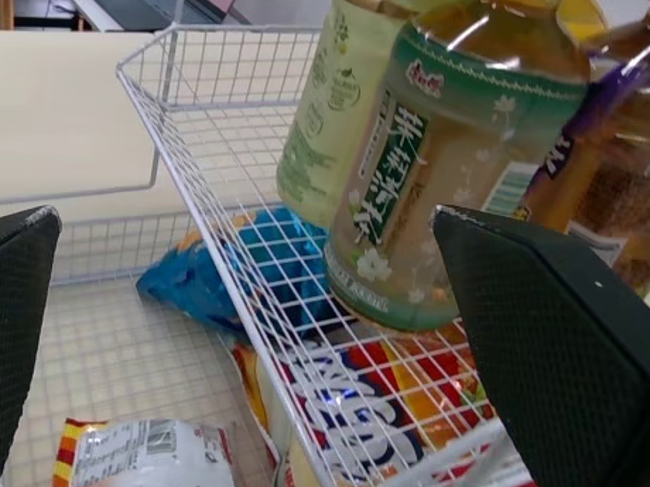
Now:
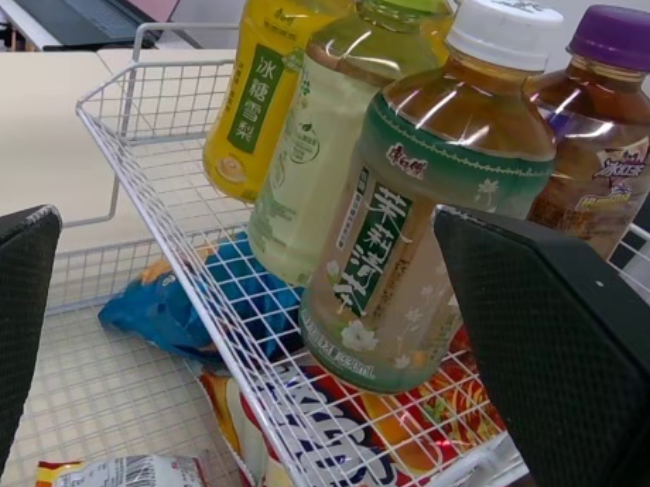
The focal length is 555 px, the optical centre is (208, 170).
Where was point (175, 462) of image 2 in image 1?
[199, 429]
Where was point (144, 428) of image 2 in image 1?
[174, 396]
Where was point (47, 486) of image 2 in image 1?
[72, 442]
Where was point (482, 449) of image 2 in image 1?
hidden
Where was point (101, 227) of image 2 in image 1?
[141, 196]
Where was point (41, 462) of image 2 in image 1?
[69, 419]
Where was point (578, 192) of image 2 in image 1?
[649, 156]
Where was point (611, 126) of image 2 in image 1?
out of view
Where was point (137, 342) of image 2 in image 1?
[173, 312]
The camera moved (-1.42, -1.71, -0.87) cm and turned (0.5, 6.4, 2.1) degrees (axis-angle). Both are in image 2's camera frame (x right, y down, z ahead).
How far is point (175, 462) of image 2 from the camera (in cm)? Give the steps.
Same point in image 1: (199, 429)
Lens distortion: small
Corrected for the turn = (199, 429) rotated by (-0.5, -6.4, -2.1) degrees = (146, 438)
Disparity in x = 146 - 175 = -29 px
Pixels from centre = 146 - 208 = -62 px
Depth = (focal length * move right - pixels from centre * move ahead) / disparity = (555 * (-1.42) - (-62) * (-0.87)) / (-29) = (-788.1 - 53.94) / (-29) = -842.04 / (-29) = 29.0 cm
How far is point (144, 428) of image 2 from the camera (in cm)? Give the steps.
Same point in image 1: (174, 396)
Lens distortion: small
Corrected for the turn = (174, 396) rotated by (-0.5, -6.4, -2.1) degrees = (119, 407)
Disparity in x = 119 - 144 = -25 px
Pixels from centre = 119 - 208 = -89 px
Depth = (focal length * move right - pixels from centre * move ahead) / disparity = (555 * (-1.42) - (-89) * (-0.87)) / (-25) = (-788.1 - 77.43) / (-25) = -865.53 / (-25) = 34.6 cm
